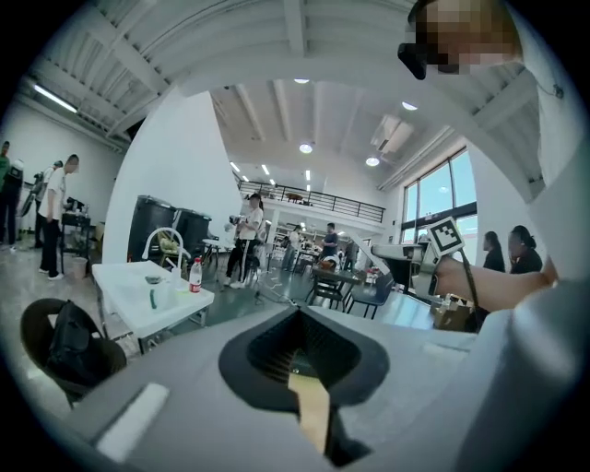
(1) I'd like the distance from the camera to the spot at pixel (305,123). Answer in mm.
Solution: About 5052 mm from the camera.
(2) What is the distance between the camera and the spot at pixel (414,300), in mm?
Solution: About 3238 mm.
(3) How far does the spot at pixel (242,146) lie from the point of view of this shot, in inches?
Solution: The spot at pixel (242,146) sits about 264.7 in away.
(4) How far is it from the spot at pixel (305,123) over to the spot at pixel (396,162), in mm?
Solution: 4261 mm or so.
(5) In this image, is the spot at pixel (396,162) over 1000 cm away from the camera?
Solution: No
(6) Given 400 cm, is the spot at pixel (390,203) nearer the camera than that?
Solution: No
